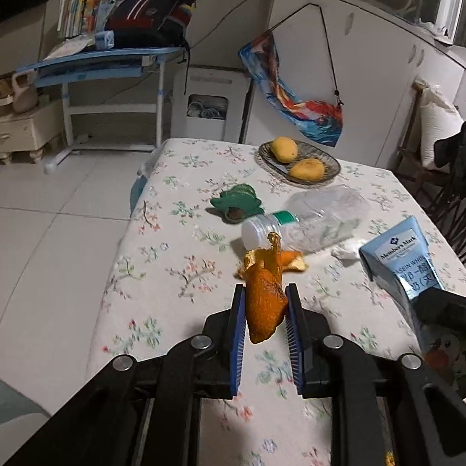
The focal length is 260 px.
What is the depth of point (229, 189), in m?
0.329
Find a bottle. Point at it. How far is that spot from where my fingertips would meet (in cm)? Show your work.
Where the fingertips would meet: pixel (261, 294), depth ≈ 13.1 cm
Bottle: pixel (316, 218), depth ≈ 27.1 cm
Forward = object depth − fingertip depth = 27.1 − 13.1 = 14.0 cm
Right of the fingertips ≈ 5.8 cm
Down from the fingertips ≈ -4.4 cm
Distance = √(forward² + right² + down²) = √(14.0² + 5.8² + (-4.4)²) = 15.8 cm
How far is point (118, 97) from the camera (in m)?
1.154
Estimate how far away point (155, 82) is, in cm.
113.5
